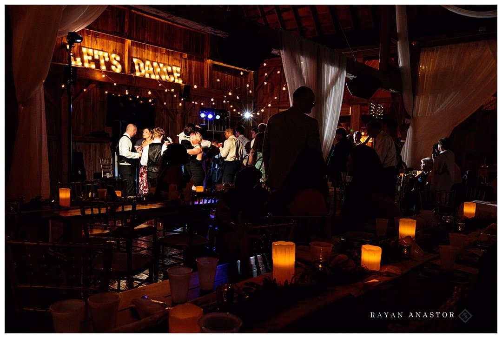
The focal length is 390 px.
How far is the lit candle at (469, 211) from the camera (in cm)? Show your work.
Edge pixels: (469, 201), (469, 218)
Actual span ≈ 14.7 cm
Span in the image = 218 − 201 = 17 px
Depth = focal length × actual span ÷ span in the image = 390 × 14.7 ÷ 17 = 337.2 cm
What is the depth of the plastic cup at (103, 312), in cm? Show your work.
Edge pixels: (103, 292), (103, 332)
Actual span ≈ 12.7 cm
Span in the image = 332 − 292 = 40 px
Depth = focal length × actual span ÷ span in the image = 390 × 12.7 ÷ 40 = 123.8 cm
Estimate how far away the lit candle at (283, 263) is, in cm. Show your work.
Edge pixels: (282, 240), (282, 285)
Actual span ≈ 18.6 cm
Span in the image = 285 − 240 = 45 px
Depth = focal length × actual span ÷ span in the image = 390 × 18.6 ÷ 45 = 161.2 cm
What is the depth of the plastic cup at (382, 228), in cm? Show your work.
Edge pixels: (382, 218), (382, 236)
Actual span ≈ 11.9 cm
Span in the image = 236 − 218 = 18 px
Depth = focal length × actual span ÷ span in the image = 390 × 11.9 ÷ 18 = 257.8 cm
